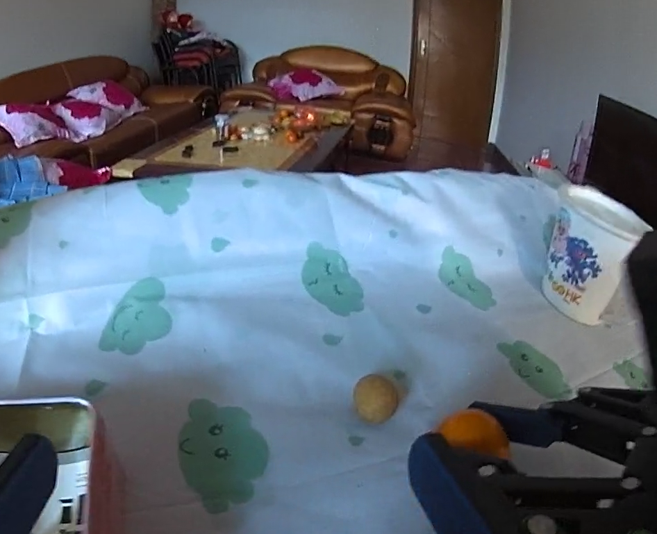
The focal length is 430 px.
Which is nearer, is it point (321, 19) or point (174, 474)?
point (174, 474)

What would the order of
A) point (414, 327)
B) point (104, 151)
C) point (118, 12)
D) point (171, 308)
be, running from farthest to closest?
point (118, 12) > point (104, 151) > point (414, 327) > point (171, 308)

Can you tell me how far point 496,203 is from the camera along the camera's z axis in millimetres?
401

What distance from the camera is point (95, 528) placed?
0.108m

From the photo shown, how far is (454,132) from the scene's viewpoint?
4062mm

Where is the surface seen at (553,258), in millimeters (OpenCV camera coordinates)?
(205, -13, 346)

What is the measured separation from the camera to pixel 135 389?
0.213m

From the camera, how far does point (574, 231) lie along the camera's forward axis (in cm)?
31.2

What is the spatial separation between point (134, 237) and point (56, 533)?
8.41 inches

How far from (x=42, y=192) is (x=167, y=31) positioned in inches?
122.97

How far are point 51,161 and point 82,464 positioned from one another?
1.473 meters

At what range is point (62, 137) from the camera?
6.117 feet

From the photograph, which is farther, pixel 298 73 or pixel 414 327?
pixel 298 73

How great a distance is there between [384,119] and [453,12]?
164.4 cm

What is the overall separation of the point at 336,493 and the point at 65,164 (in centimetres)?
153.6

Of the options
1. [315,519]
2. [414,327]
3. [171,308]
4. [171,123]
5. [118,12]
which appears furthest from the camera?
[118,12]

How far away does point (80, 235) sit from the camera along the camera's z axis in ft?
0.901

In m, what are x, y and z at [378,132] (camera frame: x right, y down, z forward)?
(0.411, -1.009, 3.103)

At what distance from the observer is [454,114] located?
398.2 centimetres

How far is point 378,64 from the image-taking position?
3531 millimetres

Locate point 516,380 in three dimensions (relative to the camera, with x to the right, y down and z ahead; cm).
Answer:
(12.8, 6.9, 25.7)

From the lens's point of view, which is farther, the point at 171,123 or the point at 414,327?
the point at 171,123

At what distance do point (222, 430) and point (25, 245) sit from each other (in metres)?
0.207
